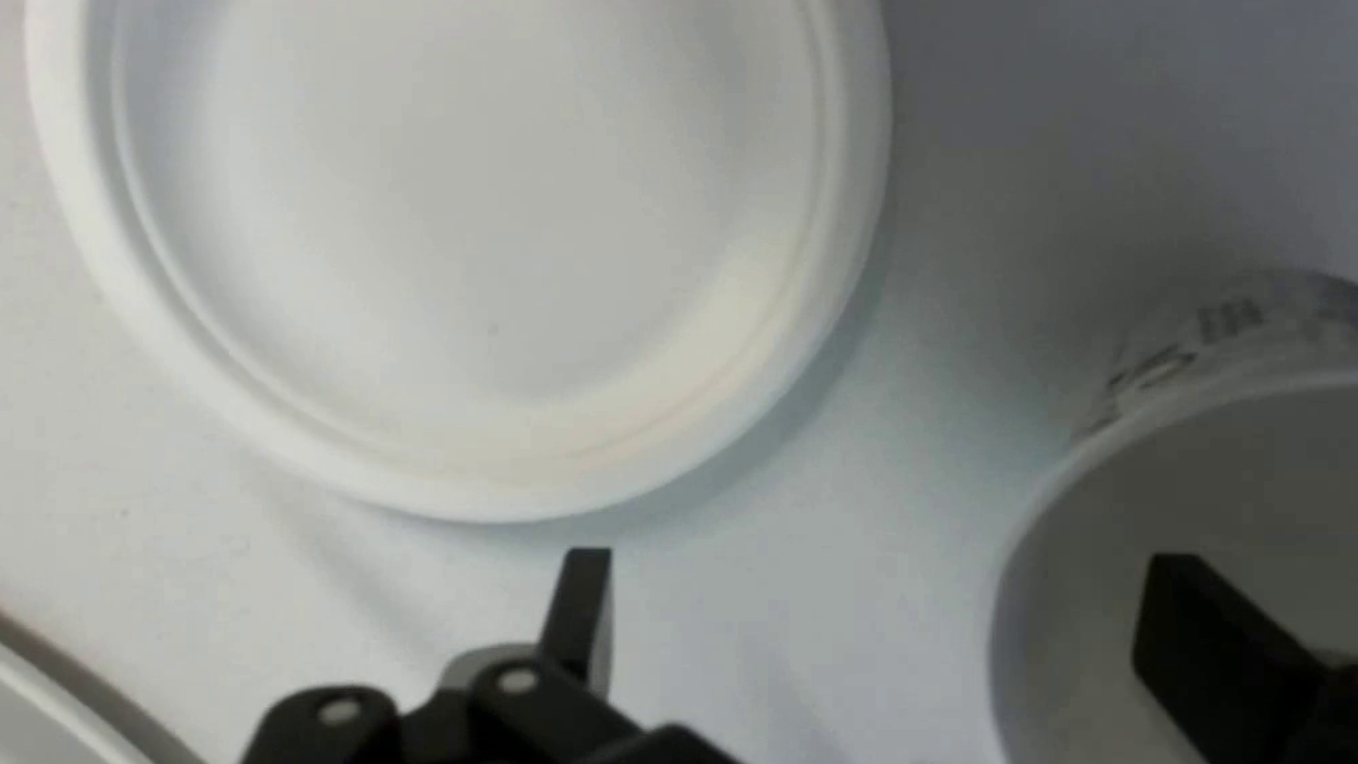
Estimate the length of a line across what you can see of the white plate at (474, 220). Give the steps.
Actual size ≈ 14.8 cm
Edges: (85, 258), (864, 258)
Size in pixels = 864 - 85 = 779 px
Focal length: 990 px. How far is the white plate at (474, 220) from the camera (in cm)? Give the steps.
Depth = focal length · actual size / size in pixels = 990 · 14.8 / 779 = 18.8 cm
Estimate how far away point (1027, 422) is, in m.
0.23
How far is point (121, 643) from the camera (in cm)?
22.2
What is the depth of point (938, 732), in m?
0.25
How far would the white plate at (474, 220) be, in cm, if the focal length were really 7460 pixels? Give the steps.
Depth = focal length · actual size / size in pixels = 7460 · 14.8 / 779 = 141.7 cm
